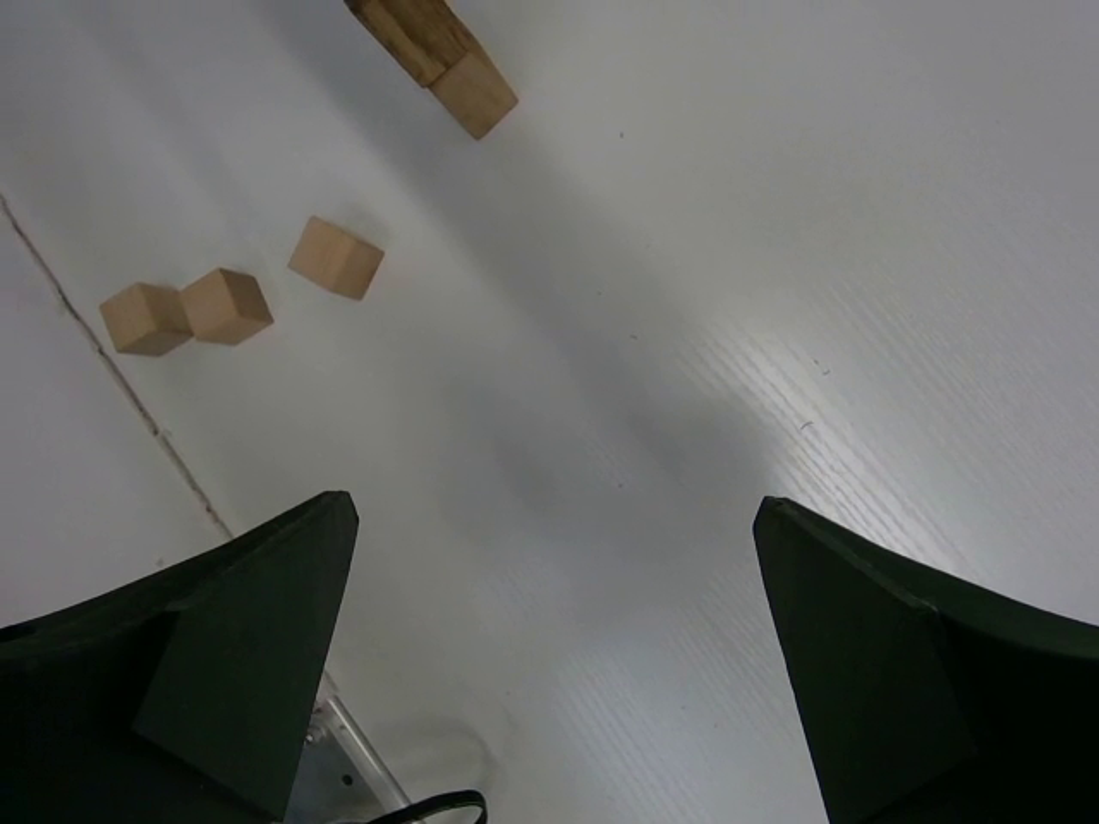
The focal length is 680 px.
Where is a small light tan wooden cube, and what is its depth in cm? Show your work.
Pixel: (330, 256)
Endpoints: (321, 286), (349, 233)
Size in pixels = √((349 - 321)² + (286 - 233)²) = 60 px
Actual size ≈ 3.0 cm
Distance from the camera = focal length · actual size / size in pixels = 680 · 3.0 / 60 = 34.0 cm
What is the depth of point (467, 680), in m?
0.35
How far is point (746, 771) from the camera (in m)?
0.32
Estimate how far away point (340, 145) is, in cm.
36.8
